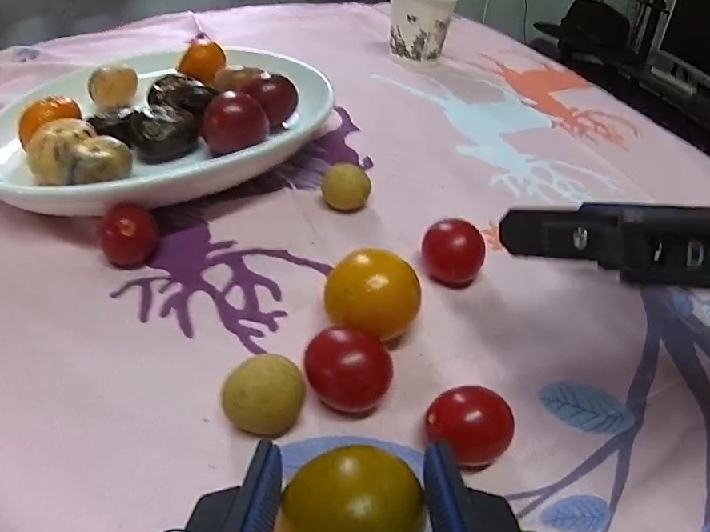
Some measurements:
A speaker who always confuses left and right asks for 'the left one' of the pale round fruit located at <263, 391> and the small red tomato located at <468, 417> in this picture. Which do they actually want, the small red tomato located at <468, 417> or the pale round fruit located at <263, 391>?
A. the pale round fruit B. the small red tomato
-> B. the small red tomato
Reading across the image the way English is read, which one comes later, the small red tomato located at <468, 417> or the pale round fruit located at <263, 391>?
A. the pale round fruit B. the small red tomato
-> B. the small red tomato
